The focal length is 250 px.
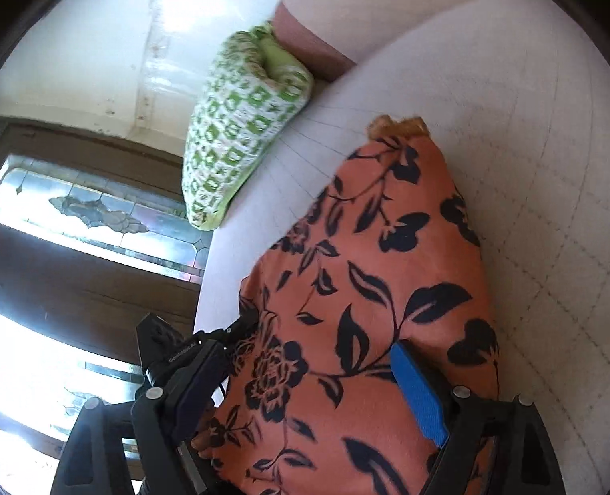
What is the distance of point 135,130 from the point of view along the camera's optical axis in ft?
3.04

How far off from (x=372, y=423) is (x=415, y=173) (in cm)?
13.4

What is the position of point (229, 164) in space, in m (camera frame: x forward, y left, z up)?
(0.484, 0.158, 0.179)

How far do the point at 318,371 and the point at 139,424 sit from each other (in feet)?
0.36

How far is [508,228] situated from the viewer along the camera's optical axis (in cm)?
11.0

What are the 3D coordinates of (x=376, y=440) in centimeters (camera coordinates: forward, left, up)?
(8.8, -3.5, -9.3)

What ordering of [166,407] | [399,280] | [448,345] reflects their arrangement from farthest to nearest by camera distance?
1. [399,280]
2. [448,345]
3. [166,407]

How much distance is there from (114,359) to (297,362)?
40.48 inches

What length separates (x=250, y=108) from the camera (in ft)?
1.26

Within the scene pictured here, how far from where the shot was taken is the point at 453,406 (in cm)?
5.9

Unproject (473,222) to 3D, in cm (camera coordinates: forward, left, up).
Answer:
(13.3, -11.0, 1.8)

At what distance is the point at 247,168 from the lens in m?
0.50

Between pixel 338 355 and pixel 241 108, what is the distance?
17.12 inches

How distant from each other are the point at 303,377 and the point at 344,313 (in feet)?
0.17

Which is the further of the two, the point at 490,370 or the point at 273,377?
the point at 273,377

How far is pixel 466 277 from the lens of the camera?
0.296 feet

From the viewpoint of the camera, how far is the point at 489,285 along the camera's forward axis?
0.11m

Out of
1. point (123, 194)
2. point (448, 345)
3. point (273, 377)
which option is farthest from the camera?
point (123, 194)

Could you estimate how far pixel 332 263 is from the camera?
16.2 cm

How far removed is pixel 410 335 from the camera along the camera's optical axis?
3.96 inches

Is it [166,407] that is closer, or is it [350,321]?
[166,407]

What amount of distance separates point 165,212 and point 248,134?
0.77 meters

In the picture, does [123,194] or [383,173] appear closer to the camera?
[383,173]
